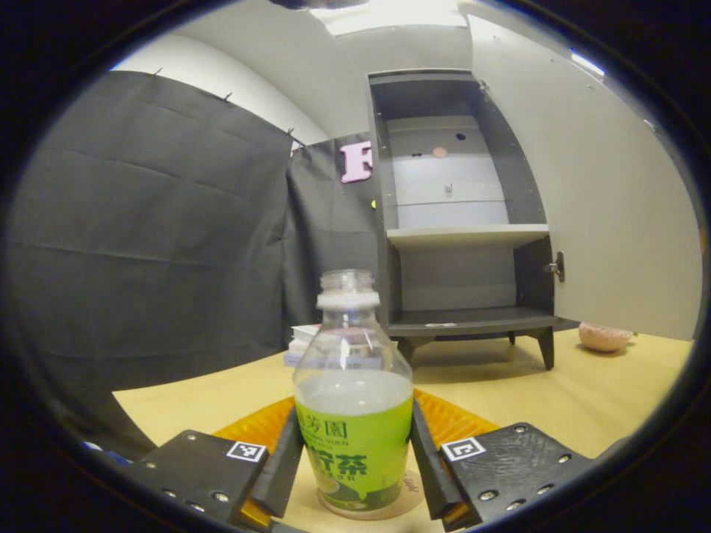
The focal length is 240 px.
Query: Which one is closer to the lens, the spot at (212, 246) or the green-labelled bottle at (352, 414), in this image?
Result: The green-labelled bottle at (352, 414)
Query: Which one is closer to the lens, the spot at (202, 361) or the spot at (232, 212), in this image?
Result: The spot at (202, 361)
Query: Which one is closer to the lens, the spot at (184, 332) or the spot at (269, 383), in this image?
Result: The spot at (269, 383)
